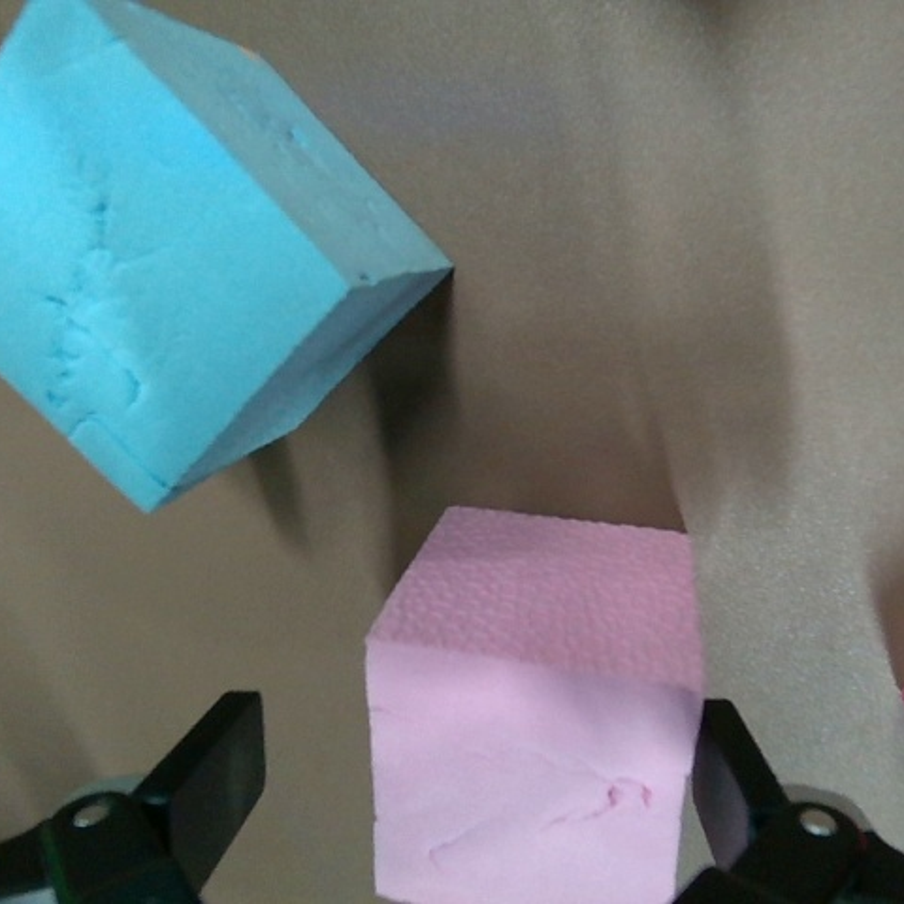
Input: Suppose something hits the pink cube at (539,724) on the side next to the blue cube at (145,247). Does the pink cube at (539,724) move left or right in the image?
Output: Right.
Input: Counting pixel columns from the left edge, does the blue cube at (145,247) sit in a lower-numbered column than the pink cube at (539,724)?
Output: Yes.
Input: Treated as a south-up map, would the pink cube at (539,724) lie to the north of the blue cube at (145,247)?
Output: Yes.
